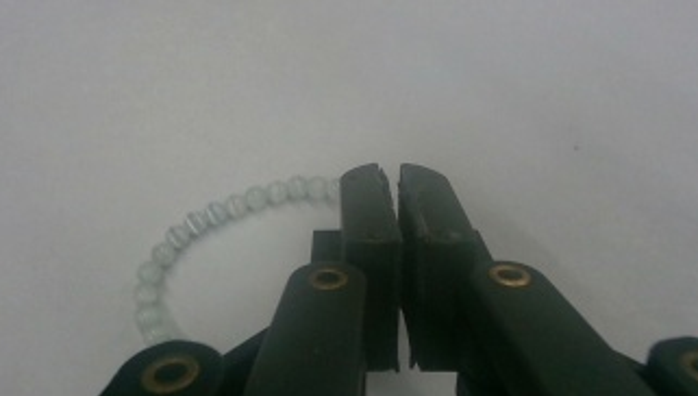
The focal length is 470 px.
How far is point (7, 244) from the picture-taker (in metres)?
0.129

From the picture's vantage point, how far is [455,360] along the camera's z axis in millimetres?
79

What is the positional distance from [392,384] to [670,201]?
8.8 cm

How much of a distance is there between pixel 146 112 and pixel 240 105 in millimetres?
29

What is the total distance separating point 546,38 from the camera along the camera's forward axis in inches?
5.88

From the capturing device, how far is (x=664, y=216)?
0.122 metres

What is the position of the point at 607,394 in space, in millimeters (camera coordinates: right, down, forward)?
(28, 21, 50)

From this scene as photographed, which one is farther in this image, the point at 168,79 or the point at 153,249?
the point at 168,79

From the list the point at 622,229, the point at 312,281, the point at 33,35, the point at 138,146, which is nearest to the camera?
the point at 312,281

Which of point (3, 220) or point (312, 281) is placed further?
point (3, 220)

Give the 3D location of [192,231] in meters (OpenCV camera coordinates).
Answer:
(-0.042, 0.009, 0.127)

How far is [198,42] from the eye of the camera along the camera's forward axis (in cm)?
15.8

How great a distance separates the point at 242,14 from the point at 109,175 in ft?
0.228

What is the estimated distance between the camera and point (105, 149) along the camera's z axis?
142 mm

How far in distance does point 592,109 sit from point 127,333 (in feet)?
0.461

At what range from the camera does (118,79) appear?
153 millimetres

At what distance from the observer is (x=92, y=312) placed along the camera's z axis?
0.120 meters

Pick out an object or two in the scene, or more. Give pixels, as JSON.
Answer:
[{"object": "bead bracelet", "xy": [181, 246]}]
